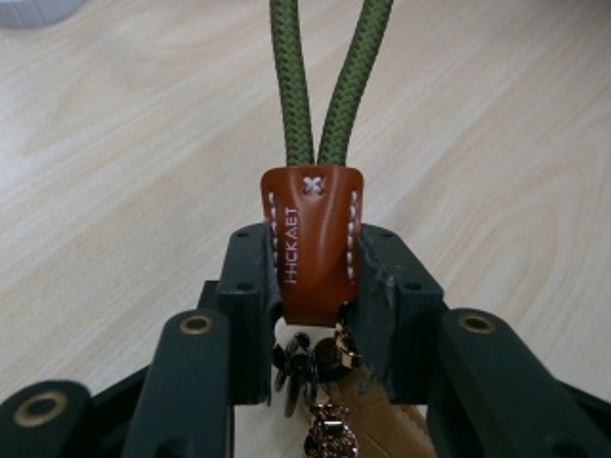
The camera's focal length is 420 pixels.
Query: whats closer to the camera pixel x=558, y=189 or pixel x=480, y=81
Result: Pixel x=558, y=189.
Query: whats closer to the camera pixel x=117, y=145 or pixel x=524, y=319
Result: Pixel x=524, y=319.
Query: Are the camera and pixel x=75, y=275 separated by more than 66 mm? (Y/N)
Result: Y.
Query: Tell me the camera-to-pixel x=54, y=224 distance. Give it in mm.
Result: Approx. 153 mm.
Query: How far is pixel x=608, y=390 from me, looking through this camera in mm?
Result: Approx. 138 mm.
